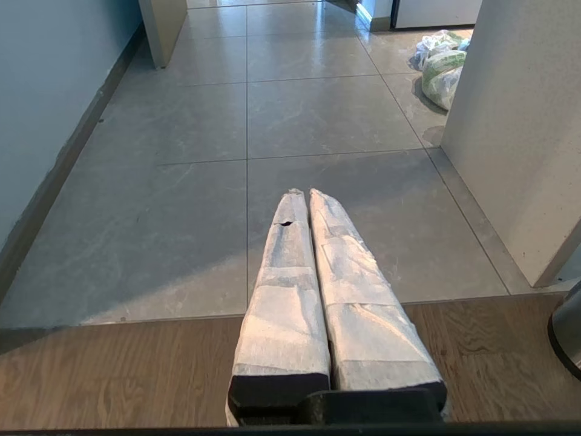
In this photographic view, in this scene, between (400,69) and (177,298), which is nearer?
(177,298)

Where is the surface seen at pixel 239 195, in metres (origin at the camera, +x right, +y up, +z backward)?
(-0.158, 0.068, -1.198)

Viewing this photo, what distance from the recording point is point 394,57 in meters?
1.97

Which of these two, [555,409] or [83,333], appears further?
[83,333]

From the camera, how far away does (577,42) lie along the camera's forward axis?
30.10 inches

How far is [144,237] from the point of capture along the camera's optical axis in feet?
3.50

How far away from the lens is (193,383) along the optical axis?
771mm

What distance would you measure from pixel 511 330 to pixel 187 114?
132.2 cm

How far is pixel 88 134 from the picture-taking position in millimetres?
1444

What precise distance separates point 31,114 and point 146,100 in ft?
2.02

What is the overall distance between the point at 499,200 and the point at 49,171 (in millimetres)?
1300

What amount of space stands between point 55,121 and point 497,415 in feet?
4.66

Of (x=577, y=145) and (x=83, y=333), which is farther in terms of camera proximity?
(x=83, y=333)

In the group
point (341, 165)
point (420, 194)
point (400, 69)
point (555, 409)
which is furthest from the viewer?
point (400, 69)

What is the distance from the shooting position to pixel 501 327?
0.87 m

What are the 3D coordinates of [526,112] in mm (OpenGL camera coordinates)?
(533, 238, -916)

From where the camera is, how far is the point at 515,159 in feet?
3.17

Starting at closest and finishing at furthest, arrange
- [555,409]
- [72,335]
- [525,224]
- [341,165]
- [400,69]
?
[555,409]
[72,335]
[525,224]
[341,165]
[400,69]

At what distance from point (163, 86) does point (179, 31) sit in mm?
736

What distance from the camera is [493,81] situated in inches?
40.70

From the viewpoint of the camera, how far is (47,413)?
72.3 centimetres

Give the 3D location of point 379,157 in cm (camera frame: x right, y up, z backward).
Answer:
(29.5, 20.3, -133.7)

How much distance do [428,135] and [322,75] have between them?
0.64 m
